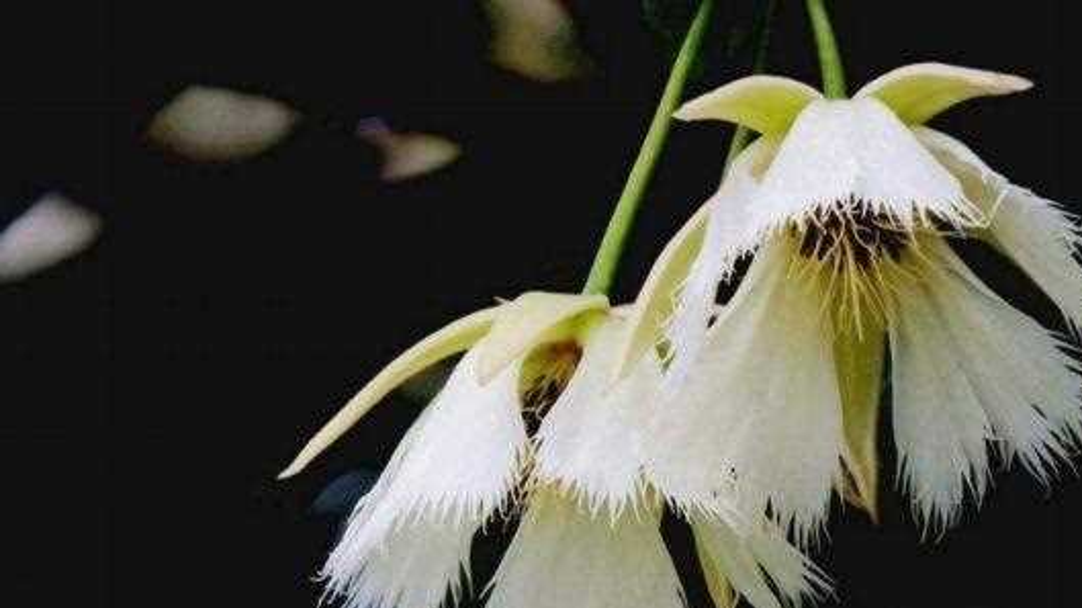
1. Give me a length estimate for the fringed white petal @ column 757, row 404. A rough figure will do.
0.02m.
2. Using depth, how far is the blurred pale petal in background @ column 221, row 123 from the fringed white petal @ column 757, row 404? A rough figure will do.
0.06m.
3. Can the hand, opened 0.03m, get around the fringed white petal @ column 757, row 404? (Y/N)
Y.
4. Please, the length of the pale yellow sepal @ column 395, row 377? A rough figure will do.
0.02m.
